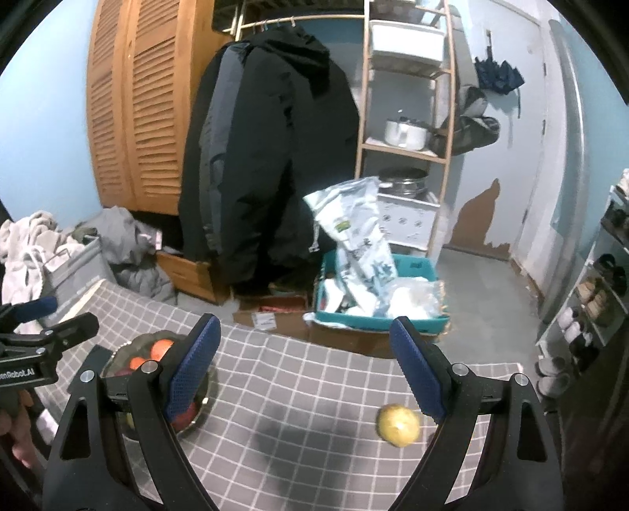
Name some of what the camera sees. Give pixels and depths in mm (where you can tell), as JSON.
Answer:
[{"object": "shoe rack", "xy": [598, 299]}, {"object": "yellow fruit", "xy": [399, 425], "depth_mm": 278}, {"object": "bowl", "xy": [210, 397]}]

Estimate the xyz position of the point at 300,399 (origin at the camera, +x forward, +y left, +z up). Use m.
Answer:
(0.361, 0.007, -0.247)

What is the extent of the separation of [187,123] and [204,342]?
0.759 metres

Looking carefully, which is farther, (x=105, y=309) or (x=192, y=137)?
(x=192, y=137)

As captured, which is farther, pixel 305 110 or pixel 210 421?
pixel 305 110

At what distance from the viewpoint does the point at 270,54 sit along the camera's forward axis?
478 mm

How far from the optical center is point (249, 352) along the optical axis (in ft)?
1.404

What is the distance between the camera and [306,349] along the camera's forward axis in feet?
1.428

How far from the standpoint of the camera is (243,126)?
52.9 cm

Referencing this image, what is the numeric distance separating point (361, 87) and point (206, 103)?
0.640 metres

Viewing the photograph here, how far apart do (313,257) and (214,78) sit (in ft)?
2.032

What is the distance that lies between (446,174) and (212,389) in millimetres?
833

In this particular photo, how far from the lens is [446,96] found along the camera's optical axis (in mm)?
711

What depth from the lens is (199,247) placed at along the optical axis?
2.384 feet

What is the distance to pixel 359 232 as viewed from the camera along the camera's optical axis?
0.648 meters

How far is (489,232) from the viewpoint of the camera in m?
1.373

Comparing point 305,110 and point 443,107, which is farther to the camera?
point 443,107

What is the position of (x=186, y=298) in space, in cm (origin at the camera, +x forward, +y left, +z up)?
(104.1, 55.9, -21.0)
